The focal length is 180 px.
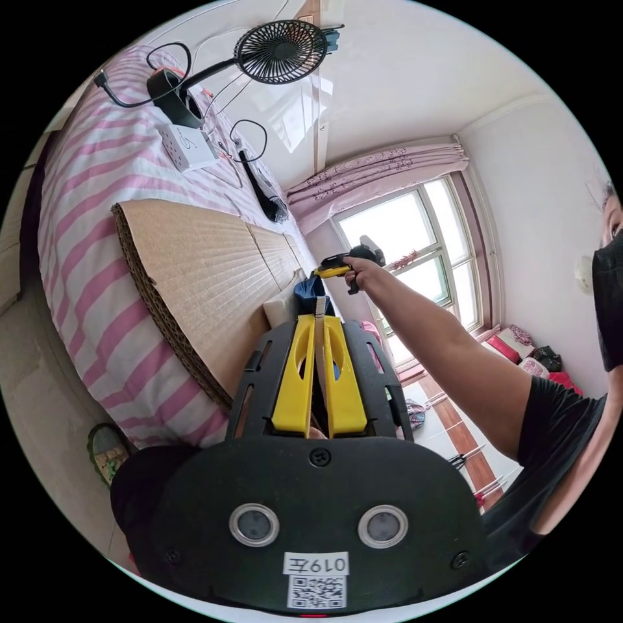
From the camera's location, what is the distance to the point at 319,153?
7.701 ft

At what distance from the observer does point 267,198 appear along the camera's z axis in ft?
3.68

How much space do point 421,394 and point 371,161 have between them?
5820 mm

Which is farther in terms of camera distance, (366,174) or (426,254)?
(426,254)

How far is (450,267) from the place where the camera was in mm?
4315

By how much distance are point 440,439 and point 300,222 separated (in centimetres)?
545.3

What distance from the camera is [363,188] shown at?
3.27m

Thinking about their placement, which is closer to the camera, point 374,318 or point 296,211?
point 296,211

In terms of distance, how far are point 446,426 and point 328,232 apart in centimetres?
507.8

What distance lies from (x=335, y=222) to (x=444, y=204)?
3304mm

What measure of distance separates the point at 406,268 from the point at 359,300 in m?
1.67

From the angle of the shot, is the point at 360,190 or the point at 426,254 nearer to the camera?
the point at 360,190

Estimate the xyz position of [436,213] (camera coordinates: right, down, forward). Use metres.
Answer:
(3.319, -2.789, 3.851)

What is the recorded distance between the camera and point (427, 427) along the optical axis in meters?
3.24

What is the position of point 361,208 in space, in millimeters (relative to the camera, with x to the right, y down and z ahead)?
(1130, -2537, 3819)

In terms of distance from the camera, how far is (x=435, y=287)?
15.617ft

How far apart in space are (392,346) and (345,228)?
11.932 feet

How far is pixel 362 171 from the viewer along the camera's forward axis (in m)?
3.13

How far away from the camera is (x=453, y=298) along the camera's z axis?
4.68 meters

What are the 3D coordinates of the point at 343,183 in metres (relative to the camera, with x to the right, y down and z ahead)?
(0.624, -2.793, 3.242)

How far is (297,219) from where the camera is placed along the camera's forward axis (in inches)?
136.18
